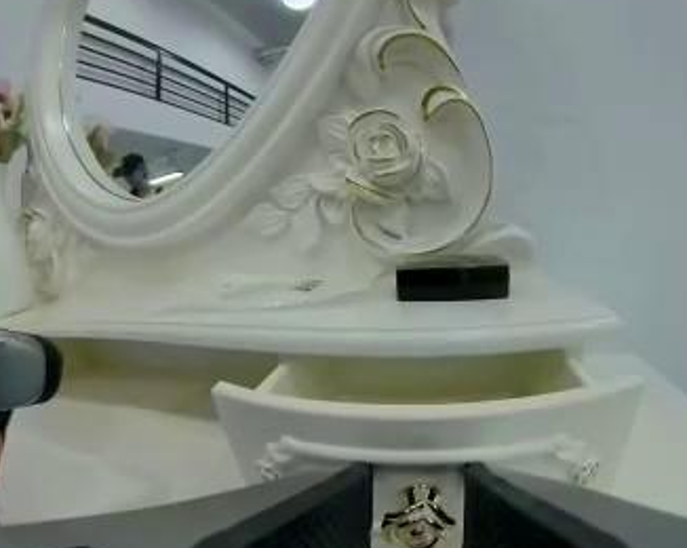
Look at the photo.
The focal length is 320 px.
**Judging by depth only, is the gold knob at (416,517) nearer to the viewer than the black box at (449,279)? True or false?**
True.

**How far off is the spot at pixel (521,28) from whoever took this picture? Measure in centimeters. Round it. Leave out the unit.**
21

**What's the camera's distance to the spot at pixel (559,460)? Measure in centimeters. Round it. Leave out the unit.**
9

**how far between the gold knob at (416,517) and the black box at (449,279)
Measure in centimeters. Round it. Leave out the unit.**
12

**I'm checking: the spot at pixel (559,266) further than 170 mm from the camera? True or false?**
True.

